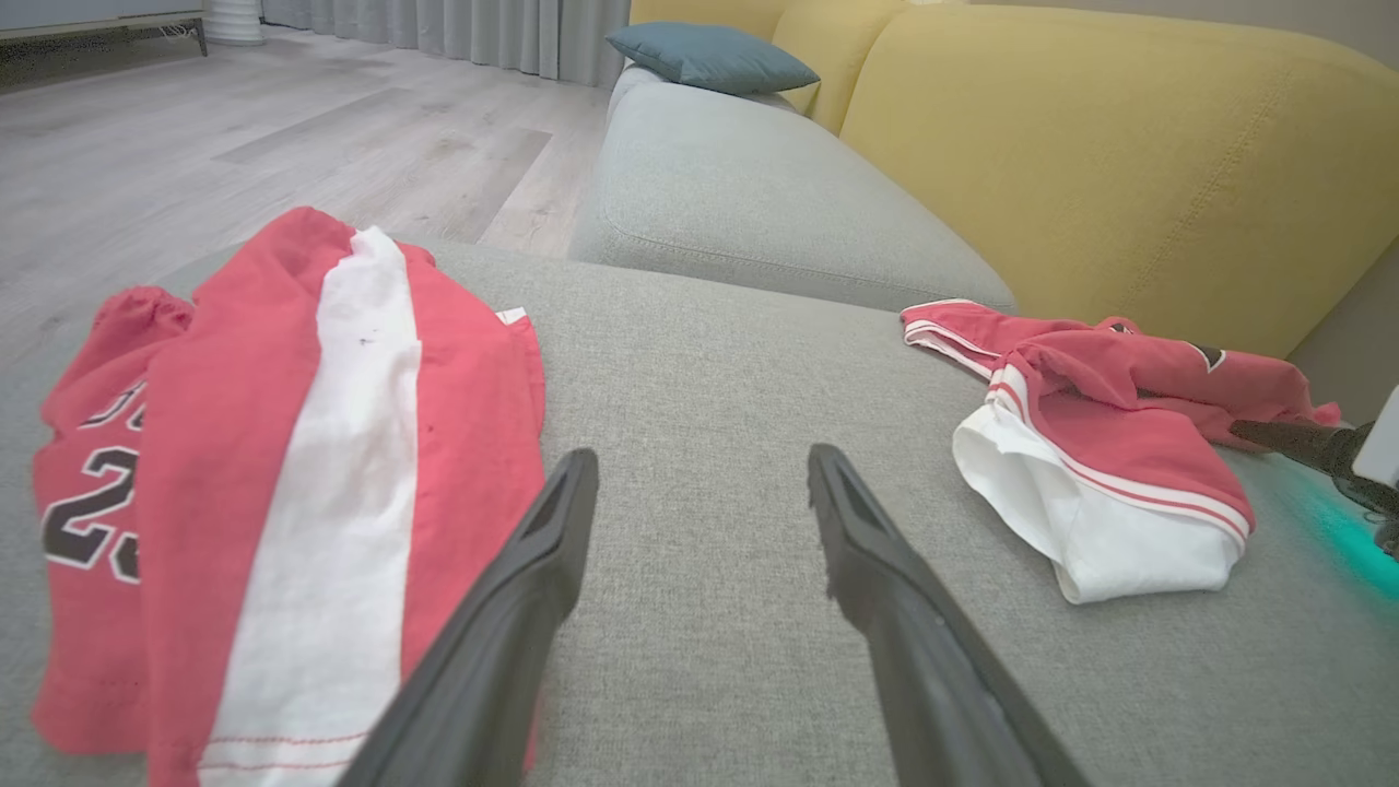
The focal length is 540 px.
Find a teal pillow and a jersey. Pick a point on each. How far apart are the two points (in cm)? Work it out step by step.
Teal pillow: at (706, 56), depth ~ 141.4 cm
Jersey: at (337, 397), depth ~ 16.7 cm
Gap in the image plane ~ 97.4 cm
Depth gap = 141.4 - 16.7 = 124.7 cm
Straight-line distance = sqrt(gap in the image plane**2 + depth gap**2) = sqrt(97.4**2 + 124.7**2) = 158.2 cm
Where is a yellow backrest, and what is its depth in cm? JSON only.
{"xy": [1153, 156], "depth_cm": 55.7}
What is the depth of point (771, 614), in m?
0.184
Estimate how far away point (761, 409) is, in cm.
27.0
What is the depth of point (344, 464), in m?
0.154
